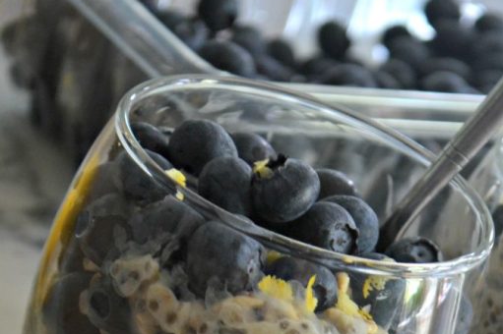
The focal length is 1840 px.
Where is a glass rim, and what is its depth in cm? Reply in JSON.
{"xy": [335, 115], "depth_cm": 36.1}
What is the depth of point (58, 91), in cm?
47.1
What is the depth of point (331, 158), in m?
0.376
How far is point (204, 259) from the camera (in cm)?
30.8
